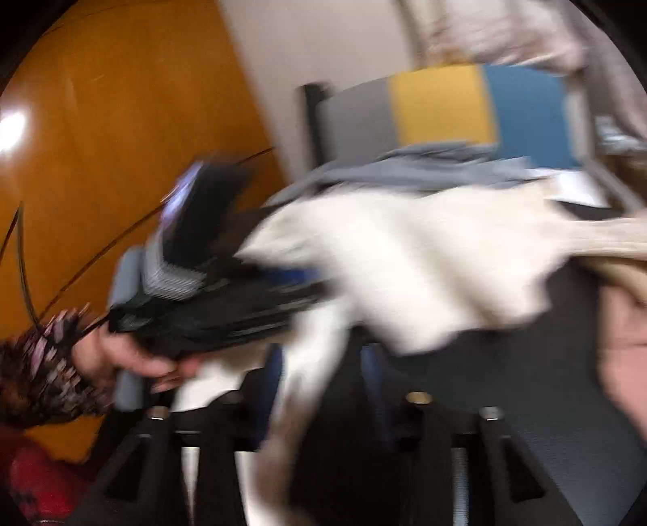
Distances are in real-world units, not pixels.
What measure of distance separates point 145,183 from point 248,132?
2.469 ft

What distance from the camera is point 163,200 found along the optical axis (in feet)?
2.979

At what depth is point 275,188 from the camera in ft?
5.118

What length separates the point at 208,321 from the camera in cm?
11.7

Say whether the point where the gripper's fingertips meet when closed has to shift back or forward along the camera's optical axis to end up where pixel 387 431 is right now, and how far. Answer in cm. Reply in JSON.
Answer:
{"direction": "back", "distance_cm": 5.4}

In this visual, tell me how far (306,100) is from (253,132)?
444mm

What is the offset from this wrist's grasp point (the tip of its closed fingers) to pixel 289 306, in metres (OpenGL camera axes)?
(-0.019, 0.024, -0.003)

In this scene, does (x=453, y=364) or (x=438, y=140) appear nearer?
(x=453, y=364)

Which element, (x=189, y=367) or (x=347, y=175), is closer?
(x=189, y=367)

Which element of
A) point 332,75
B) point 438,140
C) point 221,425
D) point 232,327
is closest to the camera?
point 221,425

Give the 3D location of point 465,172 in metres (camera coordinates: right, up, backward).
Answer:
(0.445, 0.347, -0.629)

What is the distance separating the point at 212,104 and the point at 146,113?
0.412 metres

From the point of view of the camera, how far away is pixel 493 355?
161 mm

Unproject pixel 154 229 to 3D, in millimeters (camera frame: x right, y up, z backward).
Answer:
(-759, 244, -919)

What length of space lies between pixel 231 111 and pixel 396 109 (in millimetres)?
972

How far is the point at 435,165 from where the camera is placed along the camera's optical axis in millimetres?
706

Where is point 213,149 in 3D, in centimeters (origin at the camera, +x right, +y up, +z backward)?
(-59.5, 73.0, -112.2)

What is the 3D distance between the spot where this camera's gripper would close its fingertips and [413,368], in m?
0.094

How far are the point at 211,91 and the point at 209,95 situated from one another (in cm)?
3.3

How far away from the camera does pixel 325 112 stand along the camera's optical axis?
1.014 meters

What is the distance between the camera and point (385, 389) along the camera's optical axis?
0.288 ft

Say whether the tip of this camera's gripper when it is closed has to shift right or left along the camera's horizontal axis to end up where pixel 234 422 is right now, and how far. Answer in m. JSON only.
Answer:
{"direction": "left", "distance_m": 0.032}

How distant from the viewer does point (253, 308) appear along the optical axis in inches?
4.93

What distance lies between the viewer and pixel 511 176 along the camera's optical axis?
52.5cm

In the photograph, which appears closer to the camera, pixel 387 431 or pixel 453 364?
pixel 387 431

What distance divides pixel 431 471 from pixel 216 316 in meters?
0.115

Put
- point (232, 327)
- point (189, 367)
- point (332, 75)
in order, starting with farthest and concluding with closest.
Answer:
point (332, 75), point (189, 367), point (232, 327)
